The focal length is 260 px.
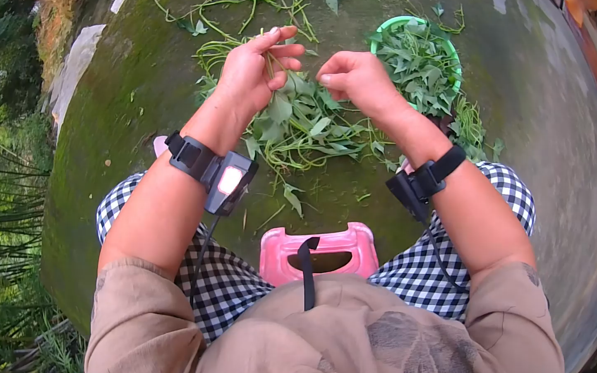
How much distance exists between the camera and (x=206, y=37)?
0.681 meters

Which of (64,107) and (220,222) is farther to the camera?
(64,107)

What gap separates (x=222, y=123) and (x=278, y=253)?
18.59 inches

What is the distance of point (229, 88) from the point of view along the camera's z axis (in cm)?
26.4

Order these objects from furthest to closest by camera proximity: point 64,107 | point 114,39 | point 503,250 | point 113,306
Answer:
point 64,107 → point 114,39 → point 503,250 → point 113,306

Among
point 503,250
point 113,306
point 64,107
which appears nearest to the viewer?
point 113,306

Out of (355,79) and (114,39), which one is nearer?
(355,79)

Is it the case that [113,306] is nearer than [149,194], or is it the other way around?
[113,306]

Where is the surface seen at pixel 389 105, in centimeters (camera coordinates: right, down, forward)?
(10.2, -9.1, 26.3)

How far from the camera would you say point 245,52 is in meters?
0.270

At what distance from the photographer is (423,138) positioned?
253mm

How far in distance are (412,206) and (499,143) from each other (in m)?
0.705

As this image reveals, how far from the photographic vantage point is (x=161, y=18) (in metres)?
0.663

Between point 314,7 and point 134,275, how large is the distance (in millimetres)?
827

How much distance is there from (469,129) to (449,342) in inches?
28.42

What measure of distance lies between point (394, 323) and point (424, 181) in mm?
161

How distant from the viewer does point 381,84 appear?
0.266 m

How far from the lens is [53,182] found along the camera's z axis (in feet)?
2.687

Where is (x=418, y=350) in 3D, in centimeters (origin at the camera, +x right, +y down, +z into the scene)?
(11.1, 14.5, 17.6)

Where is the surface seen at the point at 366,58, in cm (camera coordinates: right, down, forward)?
(8.2, -15.4, 27.3)

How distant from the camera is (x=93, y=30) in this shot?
118.1 cm

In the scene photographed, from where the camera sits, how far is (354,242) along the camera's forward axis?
664mm

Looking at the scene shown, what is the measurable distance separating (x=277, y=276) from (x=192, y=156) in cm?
41.5
